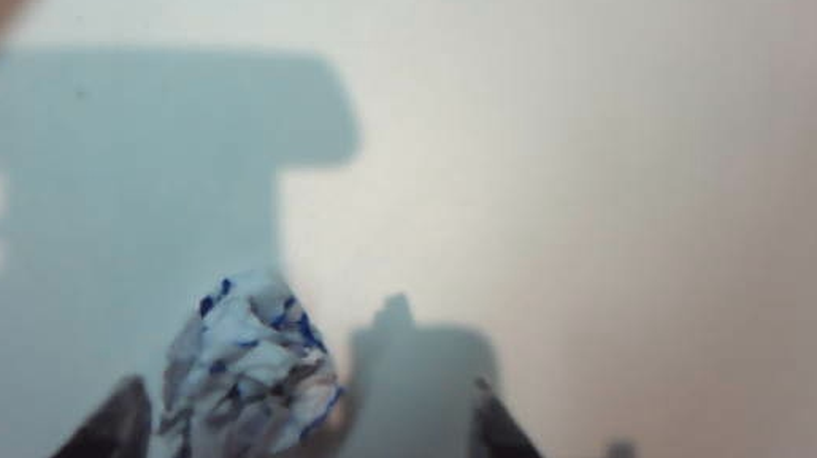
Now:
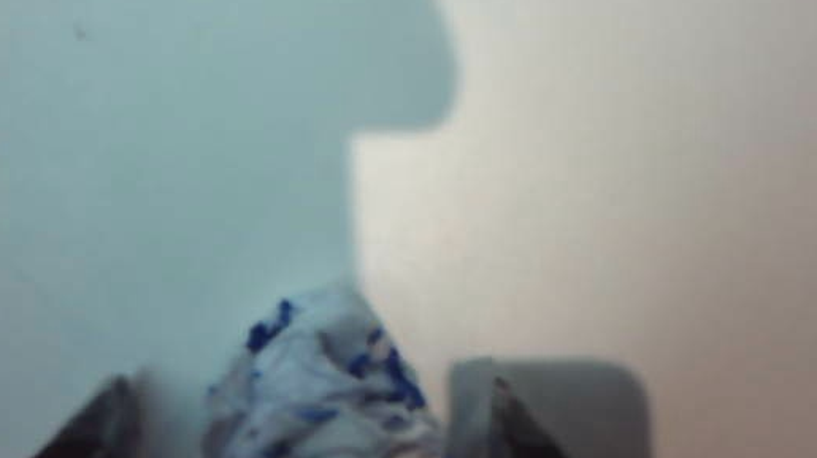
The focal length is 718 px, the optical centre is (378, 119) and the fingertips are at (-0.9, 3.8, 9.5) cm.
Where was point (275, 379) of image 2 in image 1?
[217, 330]
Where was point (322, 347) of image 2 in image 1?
[251, 309]
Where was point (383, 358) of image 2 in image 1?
[296, 320]
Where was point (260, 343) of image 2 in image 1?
[208, 308]
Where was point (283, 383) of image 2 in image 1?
[223, 332]
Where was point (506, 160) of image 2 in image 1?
[394, 187]
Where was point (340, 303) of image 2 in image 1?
[264, 278]
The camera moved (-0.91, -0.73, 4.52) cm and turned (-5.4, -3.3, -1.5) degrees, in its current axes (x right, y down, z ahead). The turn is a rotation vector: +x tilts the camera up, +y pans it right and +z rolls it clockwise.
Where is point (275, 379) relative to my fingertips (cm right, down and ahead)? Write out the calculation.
Match in image 1: (217, 330)
Lens distortion: small
With the camera's turn undone = (217, 330) rotated by (5.4, 3.3, 1.5) degrees = (259, 253)
Parallax in y = 253 − 379 = -126 px
Pixels from centre = 253 − 119 = 134 px
Depth = (focal length × move down − pixels from centre × move ahead) ÷ parallax = (718 × (-0.73) − 134 × 4.52) ÷ (-126) = (-524.14 − 605.68) ÷ (-126) = -1129.82 ÷ (-126) = 9.0 cm
Right of the camera = (x − centre x) × depth ÷ focal length = (275 − 378) × 9.0 ÷ 718 = -1.3 cm
Down from the camera = (y − centre y) × depth ÷ focal length = (379 − 119) × 9.0 ÷ 718 = 3.3 cm
From the fingertips = (right, down, depth) − fingertips = (-1.3, 3.3, 9.0) − (-0.9, 3.8, 9.5) = (-0.4, -0.5, -0.5) cm
Is that point where the fingertips would close? yes
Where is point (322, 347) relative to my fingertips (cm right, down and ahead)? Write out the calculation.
Match in image 1: (251, 309)
Lens distortion: small
With the camera's turn undone = (251, 309) rotated by (5.4, 3.3, 1.5) degrees = (291, 234)
Parallax in y = 234 − 347 = -113 px
Pixels from centre = 234 − 119 = 115 px
Depth = (focal length × move down − pixels from centre × move ahead) ÷ parallax = (718 × (-0.73) − 115 × 4.52) ÷ (-113) = (-524.14 − 519.8) ÷ (-113) = -1043.94 ÷ (-113) = 9.2 cm
Right of the camera = (x − centre x) × depth ÷ focal length = (322 − 378) × 9.2 ÷ 718 = -0.7 cm
Down from the camera = (y − centre y) × depth ÷ focal length = (347 − 119) × 9.2 ÷ 718 = 2.9 cm
From the fingertips = (right, down, depth) − fingertips = (-0.7, 2.9, 9.2) − (-0.9, 3.8, 9.5) = (0.2, -0.9, -0.3) cm
Is that point where the fingertips would close? yes
